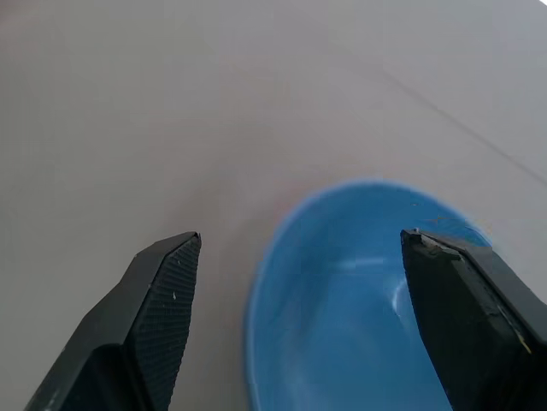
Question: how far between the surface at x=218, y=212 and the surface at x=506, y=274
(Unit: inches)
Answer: Approximately 5.2 in

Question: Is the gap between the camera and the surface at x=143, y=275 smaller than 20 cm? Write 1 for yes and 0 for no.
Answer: 1

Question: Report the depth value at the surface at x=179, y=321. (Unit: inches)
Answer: Approximately 3.2 in

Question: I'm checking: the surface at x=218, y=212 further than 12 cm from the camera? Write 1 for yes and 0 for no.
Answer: 1

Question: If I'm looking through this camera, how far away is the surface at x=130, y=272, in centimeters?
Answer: Approximately 7.2 cm

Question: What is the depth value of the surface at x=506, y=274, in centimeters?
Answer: Approximately 6.7 cm

